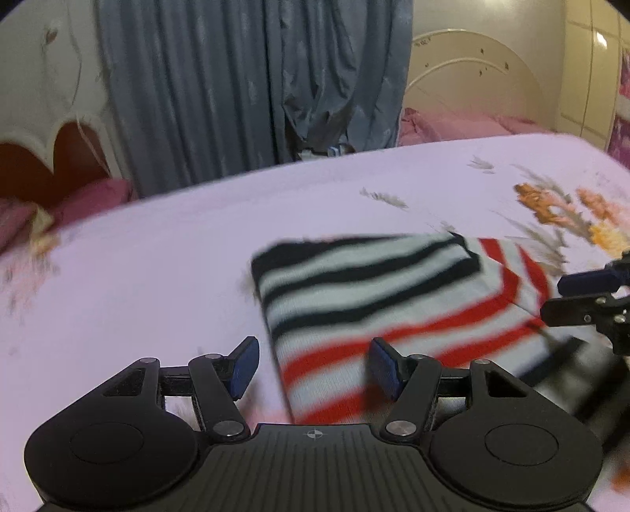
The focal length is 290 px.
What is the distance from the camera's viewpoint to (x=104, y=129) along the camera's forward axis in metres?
1.068

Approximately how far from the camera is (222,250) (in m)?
0.308

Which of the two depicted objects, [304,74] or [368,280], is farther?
[304,74]

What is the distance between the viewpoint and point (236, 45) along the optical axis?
100.6 centimetres

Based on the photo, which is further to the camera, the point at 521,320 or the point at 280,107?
the point at 280,107

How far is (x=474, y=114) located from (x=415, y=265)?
2.018 meters

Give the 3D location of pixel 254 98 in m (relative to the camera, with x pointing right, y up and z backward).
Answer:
(-0.292, 0.833, -1.215)

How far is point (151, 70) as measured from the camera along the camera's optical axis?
0.955 metres

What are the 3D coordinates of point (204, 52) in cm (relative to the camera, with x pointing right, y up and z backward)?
(-50.0, 99.2, -98.6)

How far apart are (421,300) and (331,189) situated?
230 mm

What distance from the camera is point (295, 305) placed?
0.701ft

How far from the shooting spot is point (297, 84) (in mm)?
1214

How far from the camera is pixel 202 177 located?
1.392 metres

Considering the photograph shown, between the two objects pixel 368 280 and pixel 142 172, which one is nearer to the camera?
pixel 368 280

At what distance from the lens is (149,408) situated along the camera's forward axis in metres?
0.062

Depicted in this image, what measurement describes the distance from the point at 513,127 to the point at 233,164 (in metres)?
1.858

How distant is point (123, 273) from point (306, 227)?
0.221 m

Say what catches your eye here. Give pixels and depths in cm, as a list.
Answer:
- pink floral bedsheet [158,252]: 31.2 cm
- striped garment [374,299]: 21.1 cm
